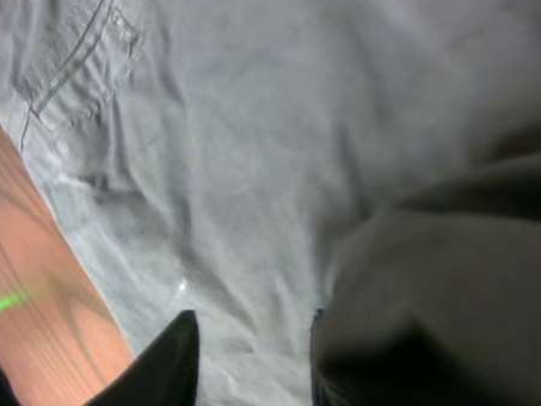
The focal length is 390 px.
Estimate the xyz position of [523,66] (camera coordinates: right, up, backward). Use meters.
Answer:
(0.057, 0.031, -0.088)

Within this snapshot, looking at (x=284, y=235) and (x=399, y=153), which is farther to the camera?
(x=284, y=235)

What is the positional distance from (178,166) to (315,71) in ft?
0.205

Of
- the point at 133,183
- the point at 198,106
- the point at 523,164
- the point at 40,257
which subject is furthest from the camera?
the point at 40,257

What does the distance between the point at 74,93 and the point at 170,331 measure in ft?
0.430

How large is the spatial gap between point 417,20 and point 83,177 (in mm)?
145

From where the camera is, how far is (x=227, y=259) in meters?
0.141

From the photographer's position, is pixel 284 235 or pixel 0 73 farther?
pixel 0 73

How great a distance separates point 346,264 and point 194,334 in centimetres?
4.9

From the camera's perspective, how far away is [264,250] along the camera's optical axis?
0.435 feet

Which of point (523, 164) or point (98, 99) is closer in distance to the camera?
point (523, 164)

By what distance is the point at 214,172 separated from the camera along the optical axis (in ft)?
0.450

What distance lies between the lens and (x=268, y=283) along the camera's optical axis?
5.28 inches

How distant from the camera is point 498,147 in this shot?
0.092 metres

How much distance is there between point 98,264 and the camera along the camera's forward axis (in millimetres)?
178

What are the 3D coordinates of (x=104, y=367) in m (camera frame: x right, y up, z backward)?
(-0.100, -0.098, -0.228)

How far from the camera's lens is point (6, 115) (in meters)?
0.192

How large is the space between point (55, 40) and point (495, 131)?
175 millimetres

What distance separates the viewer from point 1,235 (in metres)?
0.269

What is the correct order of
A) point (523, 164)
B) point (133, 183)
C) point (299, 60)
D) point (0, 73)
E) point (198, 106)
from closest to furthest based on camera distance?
point (523, 164), point (299, 60), point (198, 106), point (133, 183), point (0, 73)

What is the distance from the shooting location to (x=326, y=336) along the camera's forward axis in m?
0.082

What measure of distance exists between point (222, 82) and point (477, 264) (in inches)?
3.56

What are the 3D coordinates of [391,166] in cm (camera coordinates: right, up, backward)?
(3.3, 1.0, -10.6)
